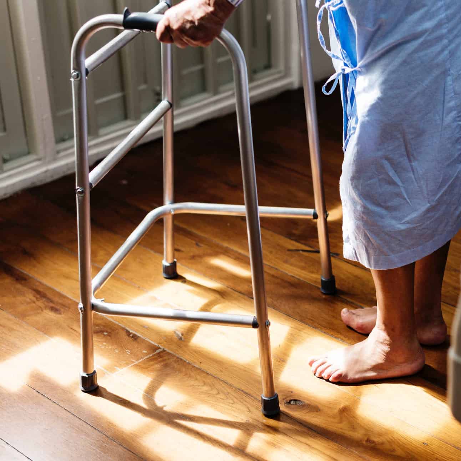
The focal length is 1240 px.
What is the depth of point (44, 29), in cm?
354.3
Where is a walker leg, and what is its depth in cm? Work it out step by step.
Location: (253, 222)
Edges: (226, 30), (272, 414)
Span in the image = √((272 - 226)² + (414 - 30)²) = 387 px
Physical span ≈ 75.5 cm
Depth = focal length × physical span / span in the image = 1240 × 75.5 / 387 = 241.9 cm
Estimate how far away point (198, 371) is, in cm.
274.0
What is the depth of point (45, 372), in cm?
272.8
